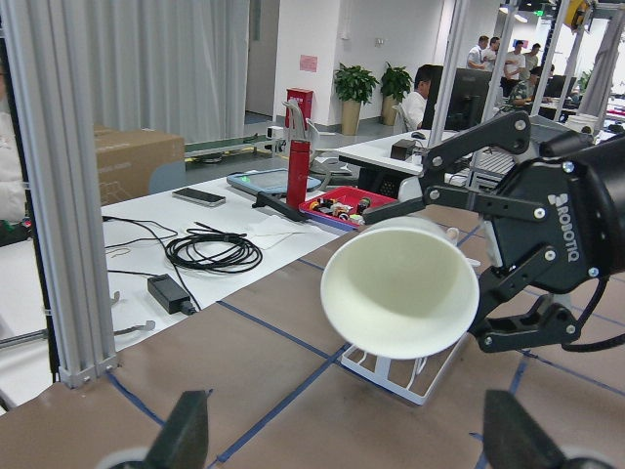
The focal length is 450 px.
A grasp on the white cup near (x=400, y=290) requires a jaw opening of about 95 mm.
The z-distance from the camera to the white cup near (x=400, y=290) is 309 mm.
